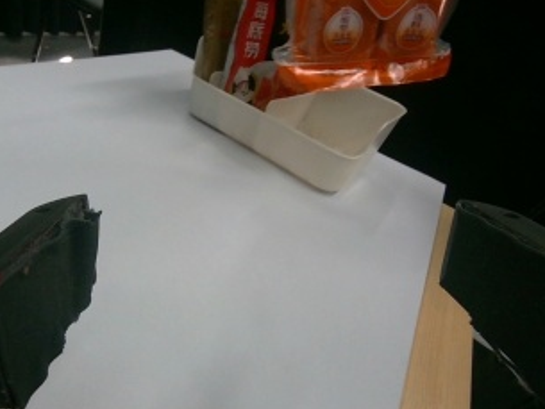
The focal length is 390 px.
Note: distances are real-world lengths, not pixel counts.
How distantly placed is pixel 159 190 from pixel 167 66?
0.339 m

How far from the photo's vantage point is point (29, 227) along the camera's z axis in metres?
0.071

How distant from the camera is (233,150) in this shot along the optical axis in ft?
1.437

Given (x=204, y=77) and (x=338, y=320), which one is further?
(x=204, y=77)

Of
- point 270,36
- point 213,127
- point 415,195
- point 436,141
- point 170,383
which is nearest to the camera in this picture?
point 170,383

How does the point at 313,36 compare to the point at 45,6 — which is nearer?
the point at 313,36

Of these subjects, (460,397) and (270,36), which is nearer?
(460,397)

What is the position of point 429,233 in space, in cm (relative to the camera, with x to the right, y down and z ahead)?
(17.1, 3.1, 44.6)

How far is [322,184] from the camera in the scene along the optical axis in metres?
0.426

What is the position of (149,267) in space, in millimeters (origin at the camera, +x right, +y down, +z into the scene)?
(-83, 42, 255)

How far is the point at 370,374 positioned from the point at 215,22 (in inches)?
14.89

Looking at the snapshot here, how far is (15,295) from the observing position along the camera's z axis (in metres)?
0.060

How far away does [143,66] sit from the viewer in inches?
22.00

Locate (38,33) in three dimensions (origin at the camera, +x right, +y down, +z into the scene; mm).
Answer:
(-1296, -953, 2011)

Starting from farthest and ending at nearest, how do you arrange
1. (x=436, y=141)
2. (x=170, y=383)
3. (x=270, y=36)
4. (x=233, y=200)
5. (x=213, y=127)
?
(x=436, y=141), (x=213, y=127), (x=270, y=36), (x=233, y=200), (x=170, y=383)

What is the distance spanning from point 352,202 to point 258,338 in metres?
0.235

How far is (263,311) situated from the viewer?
0.860ft

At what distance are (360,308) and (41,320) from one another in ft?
0.865

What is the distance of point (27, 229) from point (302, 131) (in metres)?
0.490

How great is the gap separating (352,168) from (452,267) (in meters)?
0.332

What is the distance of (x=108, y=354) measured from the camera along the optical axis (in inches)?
7.74

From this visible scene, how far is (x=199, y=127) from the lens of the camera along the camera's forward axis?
456mm

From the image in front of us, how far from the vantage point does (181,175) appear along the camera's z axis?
360 millimetres
